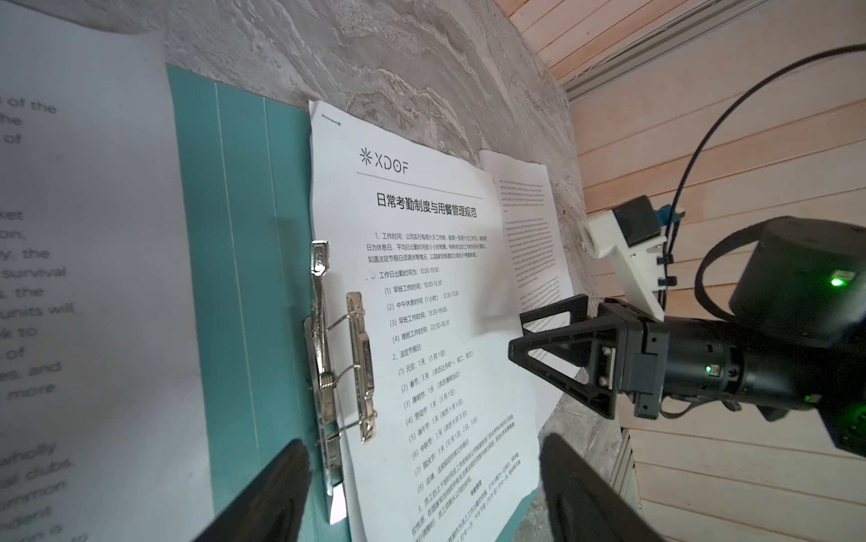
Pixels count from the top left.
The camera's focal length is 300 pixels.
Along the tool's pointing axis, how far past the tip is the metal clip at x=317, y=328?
Around 6.5 cm.

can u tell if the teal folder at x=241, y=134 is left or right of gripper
Left.

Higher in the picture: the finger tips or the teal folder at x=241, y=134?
The teal folder at x=241, y=134.

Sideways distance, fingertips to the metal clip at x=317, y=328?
Left 5.2 cm.

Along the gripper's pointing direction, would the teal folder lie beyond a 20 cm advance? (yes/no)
No.

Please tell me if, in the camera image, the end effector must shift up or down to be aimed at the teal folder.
Up.

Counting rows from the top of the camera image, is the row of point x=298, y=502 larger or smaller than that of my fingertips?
Larger.

